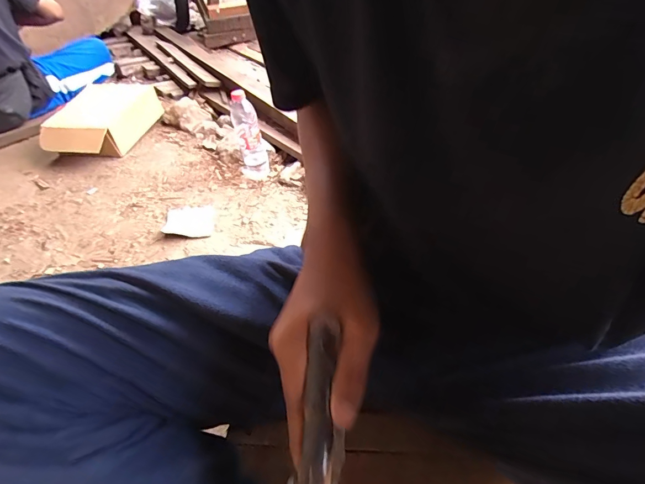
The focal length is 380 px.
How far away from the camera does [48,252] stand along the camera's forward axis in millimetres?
872

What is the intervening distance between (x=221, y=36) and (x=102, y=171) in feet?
3.153

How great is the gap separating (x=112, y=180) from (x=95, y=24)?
134.5 centimetres

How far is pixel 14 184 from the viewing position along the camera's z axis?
43.06 inches

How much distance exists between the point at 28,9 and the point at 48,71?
0.891 ft

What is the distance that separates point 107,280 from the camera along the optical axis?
0.311 m

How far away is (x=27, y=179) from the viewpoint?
1118 millimetres

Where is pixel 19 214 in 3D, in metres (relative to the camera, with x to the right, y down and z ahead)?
(-0.801, -0.073, 0.986)

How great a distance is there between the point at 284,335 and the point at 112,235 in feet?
2.694

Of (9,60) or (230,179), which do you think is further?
(9,60)

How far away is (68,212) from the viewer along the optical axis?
3.243ft

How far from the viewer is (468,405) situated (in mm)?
306

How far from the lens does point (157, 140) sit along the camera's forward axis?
4.092 ft

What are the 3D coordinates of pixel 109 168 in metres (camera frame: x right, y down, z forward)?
(-0.643, -0.219, 1.129)

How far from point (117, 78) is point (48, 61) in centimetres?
34.8

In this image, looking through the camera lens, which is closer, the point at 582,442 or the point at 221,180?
the point at 582,442

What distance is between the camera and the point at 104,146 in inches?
43.00

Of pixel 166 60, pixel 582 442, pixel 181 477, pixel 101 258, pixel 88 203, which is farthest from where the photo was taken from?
pixel 166 60

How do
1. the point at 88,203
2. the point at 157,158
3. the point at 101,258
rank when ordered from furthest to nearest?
the point at 157,158 > the point at 88,203 > the point at 101,258

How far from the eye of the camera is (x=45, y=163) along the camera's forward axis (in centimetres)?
120.6

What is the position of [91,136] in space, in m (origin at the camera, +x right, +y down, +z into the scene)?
(-0.664, -0.303, 1.077)

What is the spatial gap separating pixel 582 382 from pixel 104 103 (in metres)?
1.848

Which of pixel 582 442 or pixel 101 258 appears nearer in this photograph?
pixel 582 442
